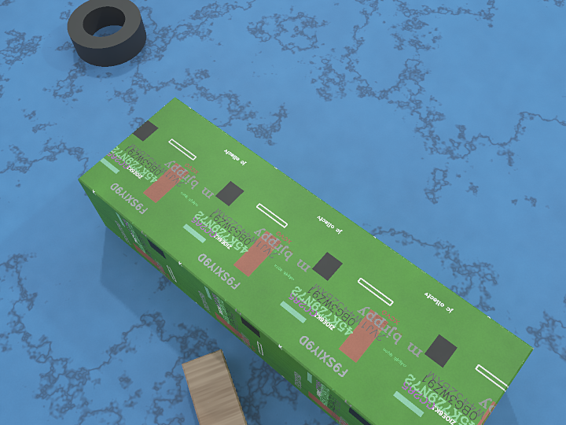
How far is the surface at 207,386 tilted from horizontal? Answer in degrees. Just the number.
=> 0
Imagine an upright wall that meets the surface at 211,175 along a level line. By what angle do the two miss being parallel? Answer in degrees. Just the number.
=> 90
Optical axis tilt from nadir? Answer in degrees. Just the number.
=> 30
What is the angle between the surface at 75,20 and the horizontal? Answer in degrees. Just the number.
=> 0
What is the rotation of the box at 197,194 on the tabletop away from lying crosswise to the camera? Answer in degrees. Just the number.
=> 40
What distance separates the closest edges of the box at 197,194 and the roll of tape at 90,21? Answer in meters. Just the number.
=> 0.100
